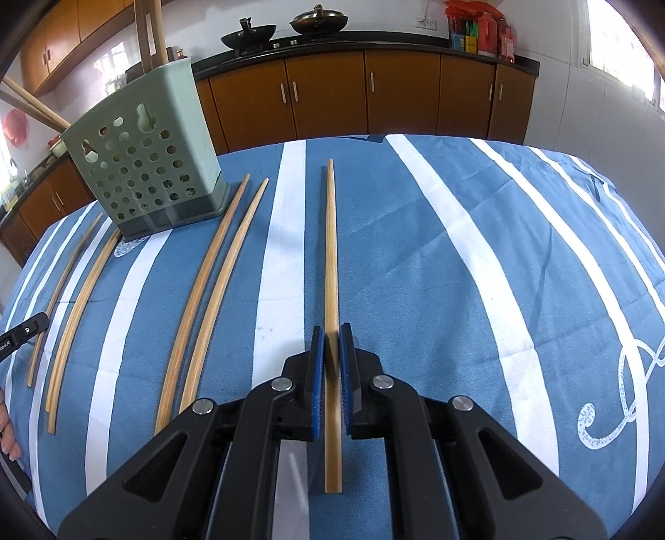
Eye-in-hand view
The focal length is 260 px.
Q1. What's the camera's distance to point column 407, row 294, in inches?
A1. The camera is 5.7 in from point column 407, row 294.

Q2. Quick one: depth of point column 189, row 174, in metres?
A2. That's 0.178 m.

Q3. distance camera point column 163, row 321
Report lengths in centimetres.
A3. Point column 163, row 321 sits about 14.4 cm away.

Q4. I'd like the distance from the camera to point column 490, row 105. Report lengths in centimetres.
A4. Point column 490, row 105 sits about 109.2 cm away.

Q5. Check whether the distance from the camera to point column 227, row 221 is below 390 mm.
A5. Yes.

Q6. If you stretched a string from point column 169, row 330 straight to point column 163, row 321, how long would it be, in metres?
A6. Approximately 0.010 m.

